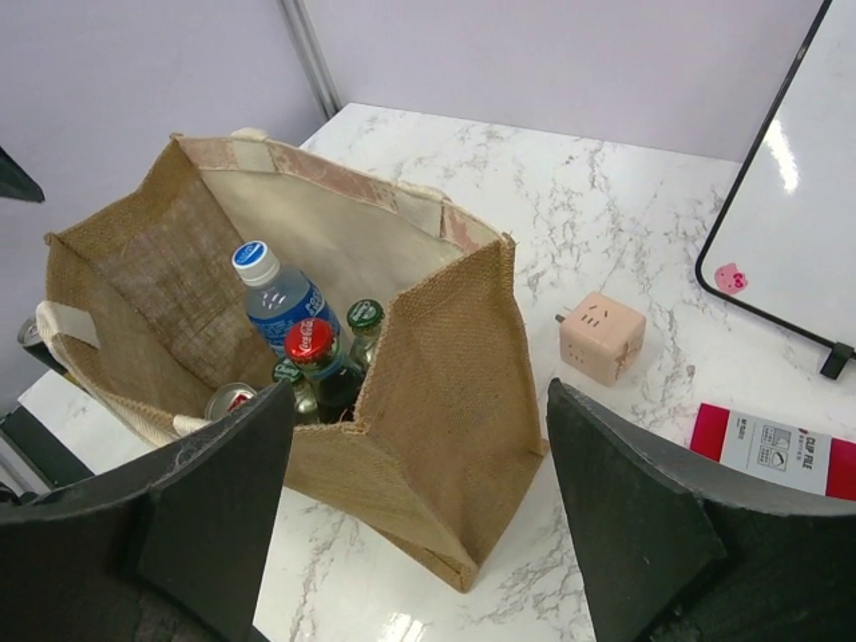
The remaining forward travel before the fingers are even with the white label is 4.1 inches.
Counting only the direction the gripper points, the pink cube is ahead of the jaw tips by 8.1 inches.
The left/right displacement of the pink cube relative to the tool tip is 6.2 inches right.
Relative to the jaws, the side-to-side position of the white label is 10.8 inches right.
